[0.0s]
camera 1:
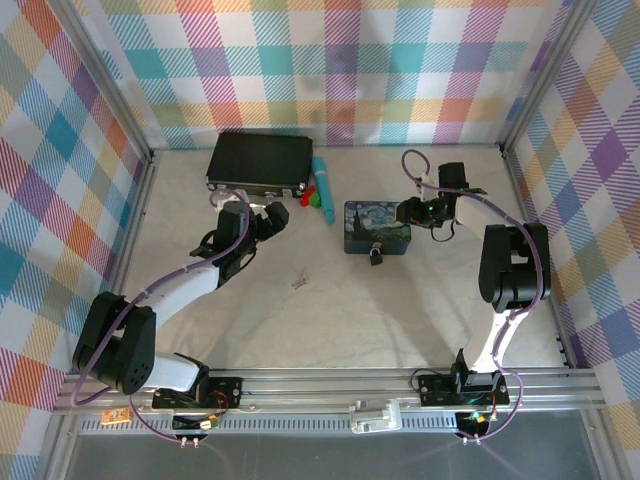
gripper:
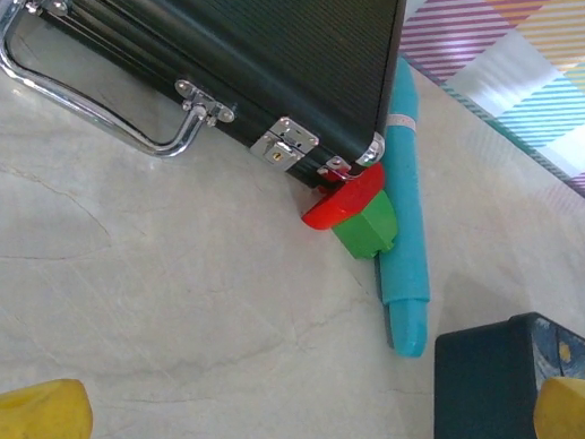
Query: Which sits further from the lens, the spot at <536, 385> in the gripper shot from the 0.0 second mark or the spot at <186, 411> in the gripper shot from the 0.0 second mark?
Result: My answer is the spot at <536, 385> in the gripper shot from the 0.0 second mark.
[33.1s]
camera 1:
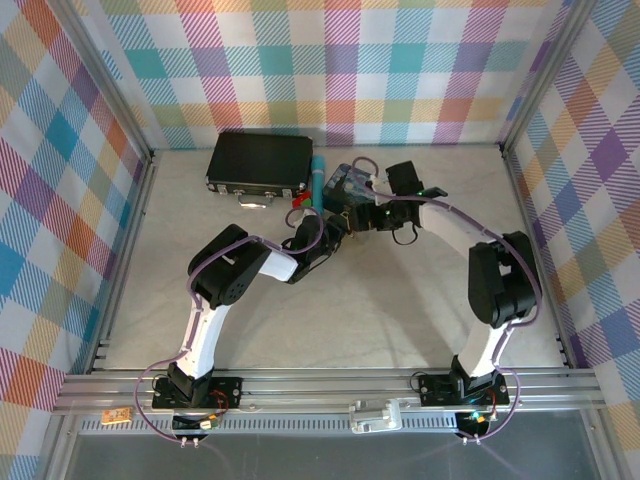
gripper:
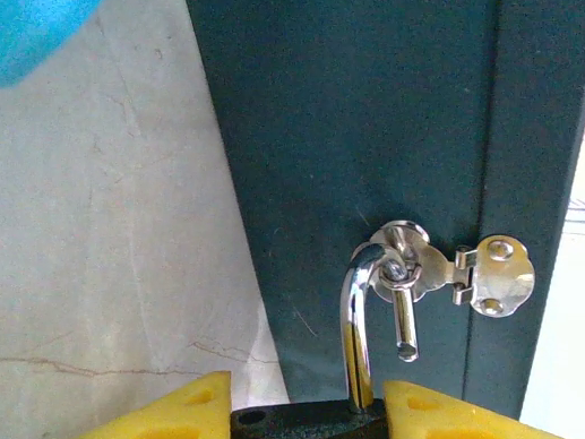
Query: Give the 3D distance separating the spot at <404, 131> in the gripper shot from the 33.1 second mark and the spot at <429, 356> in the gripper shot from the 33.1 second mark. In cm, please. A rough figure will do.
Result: I'd say 7 centimeters.
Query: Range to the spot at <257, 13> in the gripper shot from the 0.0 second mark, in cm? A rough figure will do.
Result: Its depth is about 24 centimeters.
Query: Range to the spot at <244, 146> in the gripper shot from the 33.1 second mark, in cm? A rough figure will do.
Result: It's roughly 10 centimeters from the lens.
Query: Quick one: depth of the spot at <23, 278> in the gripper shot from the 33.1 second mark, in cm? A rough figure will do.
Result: Roughly 6 centimeters from the viewpoint.
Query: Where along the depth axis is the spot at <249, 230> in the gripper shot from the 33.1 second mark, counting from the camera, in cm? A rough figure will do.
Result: 12 centimeters or so.
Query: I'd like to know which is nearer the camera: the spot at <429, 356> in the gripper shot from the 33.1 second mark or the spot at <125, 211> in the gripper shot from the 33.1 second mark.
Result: That would be the spot at <125, 211> in the gripper shot from the 33.1 second mark.
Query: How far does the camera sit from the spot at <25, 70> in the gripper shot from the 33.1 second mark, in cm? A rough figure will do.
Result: Approximately 6 centimeters.
